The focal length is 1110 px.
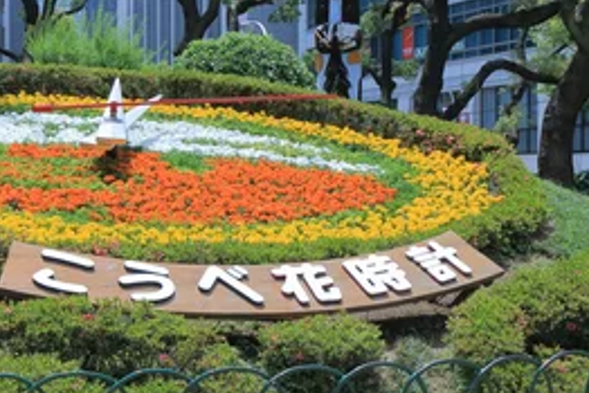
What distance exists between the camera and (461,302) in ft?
27.3

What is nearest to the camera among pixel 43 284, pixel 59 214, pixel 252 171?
pixel 43 284

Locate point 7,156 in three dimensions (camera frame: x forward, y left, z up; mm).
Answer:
(10820, 2840, 400)

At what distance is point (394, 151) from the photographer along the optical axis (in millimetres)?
12797

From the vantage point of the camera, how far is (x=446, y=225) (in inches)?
370

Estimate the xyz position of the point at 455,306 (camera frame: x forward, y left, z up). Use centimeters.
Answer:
(816, -113, -78)

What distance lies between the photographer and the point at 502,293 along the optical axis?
763 centimetres

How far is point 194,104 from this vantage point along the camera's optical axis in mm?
14098

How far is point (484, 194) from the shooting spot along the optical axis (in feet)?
35.5

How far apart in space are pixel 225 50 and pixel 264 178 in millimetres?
5075

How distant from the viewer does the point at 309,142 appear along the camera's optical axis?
42.6 ft

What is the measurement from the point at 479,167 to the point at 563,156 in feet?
24.9

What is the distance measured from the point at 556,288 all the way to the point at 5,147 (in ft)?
20.0

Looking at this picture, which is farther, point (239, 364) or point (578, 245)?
point (578, 245)

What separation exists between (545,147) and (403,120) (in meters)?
6.45

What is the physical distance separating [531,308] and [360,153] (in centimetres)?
548

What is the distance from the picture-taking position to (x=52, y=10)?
24358mm

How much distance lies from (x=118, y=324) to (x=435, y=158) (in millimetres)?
6708

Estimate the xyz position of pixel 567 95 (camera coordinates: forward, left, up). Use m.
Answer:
(18.90, -4.42, 1.66)

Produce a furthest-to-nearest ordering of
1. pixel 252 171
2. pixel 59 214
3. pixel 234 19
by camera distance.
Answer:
1. pixel 234 19
2. pixel 252 171
3. pixel 59 214

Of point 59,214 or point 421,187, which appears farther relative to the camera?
point 421,187

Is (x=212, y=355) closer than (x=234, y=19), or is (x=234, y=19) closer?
(x=212, y=355)

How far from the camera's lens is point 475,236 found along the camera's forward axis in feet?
29.9
